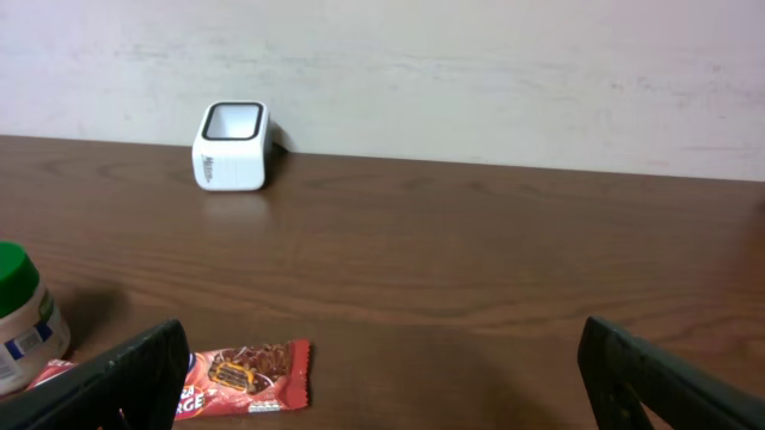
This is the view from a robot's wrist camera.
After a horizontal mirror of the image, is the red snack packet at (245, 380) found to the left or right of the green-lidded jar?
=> left
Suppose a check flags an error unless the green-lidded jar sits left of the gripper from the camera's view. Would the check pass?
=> yes
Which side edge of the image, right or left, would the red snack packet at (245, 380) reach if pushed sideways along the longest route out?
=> right
